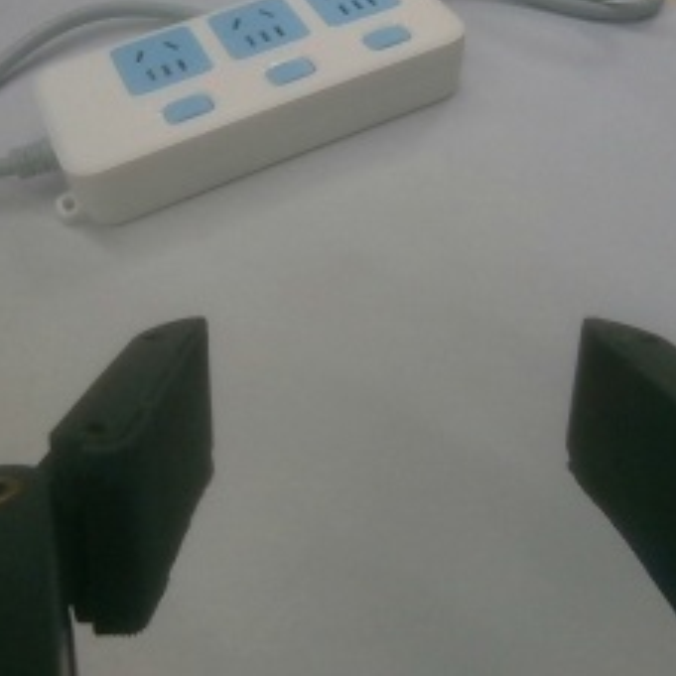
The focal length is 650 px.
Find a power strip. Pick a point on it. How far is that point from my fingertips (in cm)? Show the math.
Where the fingertips would meet: pixel (386, 356), depth ≈ 11.2 cm
Power strip: pixel (248, 75), depth ≈ 25.1 cm
Forward = object depth - fingertip depth = 25.1 - 11.2 = 13.9 cm
Right of the fingertips ≈ -4.2 cm
Down from the fingertips ≈ -10.1 cm
Total distance = sqrt(forward^2 + right^2 + down^2) = sqrt(13.9^2 + (-4.2)^2 + (-10.1)^2) = 17.7 cm
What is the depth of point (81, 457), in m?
0.067
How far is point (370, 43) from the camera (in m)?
0.258
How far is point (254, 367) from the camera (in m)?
0.215
